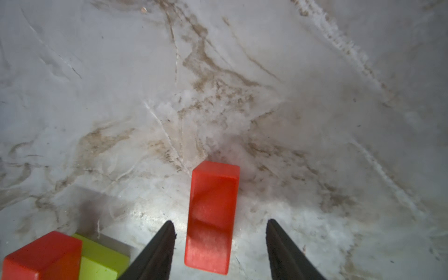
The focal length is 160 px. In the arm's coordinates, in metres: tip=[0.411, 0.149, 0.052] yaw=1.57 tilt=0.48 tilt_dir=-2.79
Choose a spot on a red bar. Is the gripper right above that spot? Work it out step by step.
Red bar: pixel (210, 206)
Spot straight below the gripper: (220, 223)
Gap right in the picture: about -0.007 m
Gap up in the picture: about 0.010 m
Picture right, in the arm's axes = (cos(yaw), sin(yaw)) = (cos(1.57), sin(1.57)) = (0.001, 1.000)
Picture up, in the arm's axes = (-sin(yaw), cos(yaw)) = (-1.000, 0.001)
Move = gap right * picture right + gap up * picture up = -0.007 * (0.001, 1.000) + 0.010 * (-1.000, 0.001) = (-0.010, -0.007) m
Goal = tip + move = (0.411, 0.149) + (-0.010, -0.007) = (0.401, 0.142) m
Distance to move = sqrt((-0.010)^2 + (-0.007)^2) = 0.012 m
Lined up (within 0.02 m)? 0.012 < 0.02, so yes
